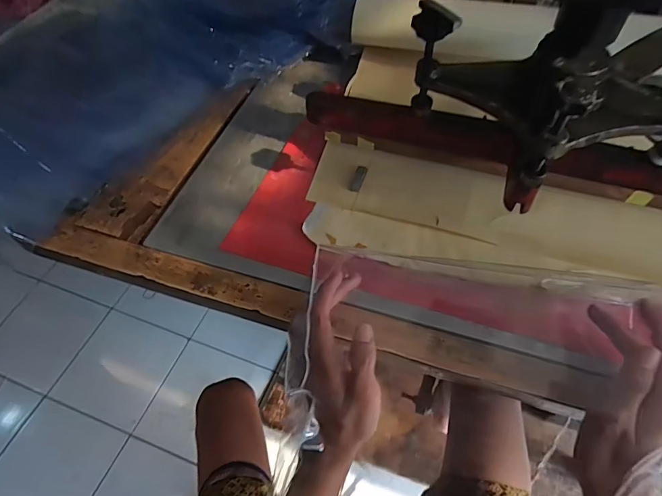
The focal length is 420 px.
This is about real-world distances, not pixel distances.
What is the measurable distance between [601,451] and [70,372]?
55.80 inches

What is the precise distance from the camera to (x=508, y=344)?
36.5 cm

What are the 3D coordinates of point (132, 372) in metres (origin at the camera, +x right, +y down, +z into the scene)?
(-0.590, 0.371, 1.282)

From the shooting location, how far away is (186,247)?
0.448 metres

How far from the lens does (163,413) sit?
3.978 ft

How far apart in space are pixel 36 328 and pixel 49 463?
43.7cm

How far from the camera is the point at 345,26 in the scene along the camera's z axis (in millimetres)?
579

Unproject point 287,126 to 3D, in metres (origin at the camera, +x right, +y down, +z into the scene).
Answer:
(-0.056, -0.160, 0.554)

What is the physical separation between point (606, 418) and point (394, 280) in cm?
20.4

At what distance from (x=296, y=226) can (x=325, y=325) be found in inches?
5.61

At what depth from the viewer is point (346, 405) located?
0.335 metres

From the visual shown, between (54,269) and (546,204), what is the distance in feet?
5.124

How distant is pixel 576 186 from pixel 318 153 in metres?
0.300

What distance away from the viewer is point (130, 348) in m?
1.325

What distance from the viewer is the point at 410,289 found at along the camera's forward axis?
0.408m

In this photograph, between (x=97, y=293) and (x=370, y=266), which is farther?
(x=97, y=293)

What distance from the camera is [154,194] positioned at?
49.2 cm

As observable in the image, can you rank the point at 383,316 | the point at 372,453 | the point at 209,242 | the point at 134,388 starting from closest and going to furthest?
the point at 383,316, the point at 209,242, the point at 372,453, the point at 134,388

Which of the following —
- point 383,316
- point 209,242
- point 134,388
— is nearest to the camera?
point 383,316

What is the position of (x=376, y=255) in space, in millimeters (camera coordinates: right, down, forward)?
(48, 7, 427)

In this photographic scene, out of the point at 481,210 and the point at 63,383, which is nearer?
the point at 481,210

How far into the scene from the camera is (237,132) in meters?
0.550
